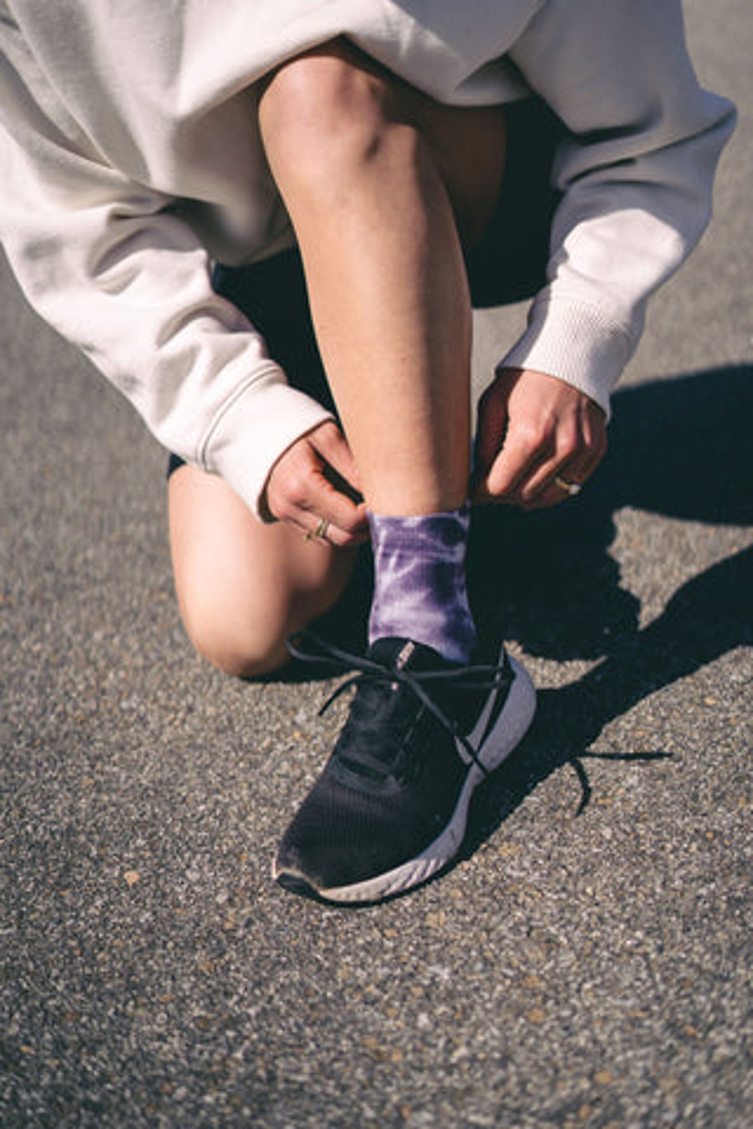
The 3D distance between the black running shoe @ (401, 770) and the shoelace @ (401, 678) comes to 0.07 meters.
The distance between the camera and the surface at (144, 353) comes out to 1.28 meters.
The distance from the camera to the shoelace @ (401, 678) is 1.19 meters.
The tie dye sock @ (422, 582) lies at roughly 1.19 meters from the camera.
The estimated distance from the ribbed cuff @ (575, 346) to the surface at (170, 807) is 0.49 meters.
The distance from the camera to the ribbed cuff @ (575, 346) is 1.23 meters.
